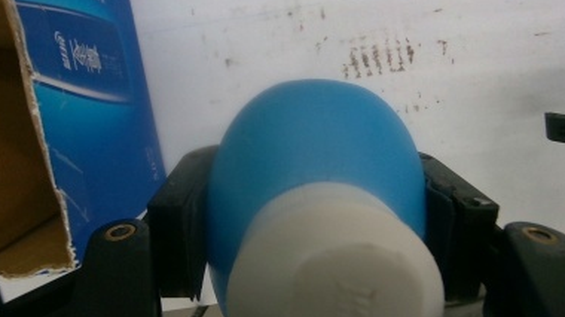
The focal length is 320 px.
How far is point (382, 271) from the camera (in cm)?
5.3
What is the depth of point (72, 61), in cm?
19.8
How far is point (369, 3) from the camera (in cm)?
31.2
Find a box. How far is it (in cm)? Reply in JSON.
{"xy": [60, 173], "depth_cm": 17.4}
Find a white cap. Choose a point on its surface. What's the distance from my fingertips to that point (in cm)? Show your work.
Where the fingertips would meet: at (299, 169), depth ≈ 11.4 cm
White cap: at (336, 268), depth ≈ 5.3 cm
Forward = object depth − fingertip depth = 5.3 − 11.4 = -6.1 cm
Right of the fingertips ≈ 0.1 cm
Down from the fingertips ≈ 1.2 cm
Straight-line distance = √(forward² + right² + down²) = √((-6.1)² + 0.1² + 1.2²) = 6.2 cm
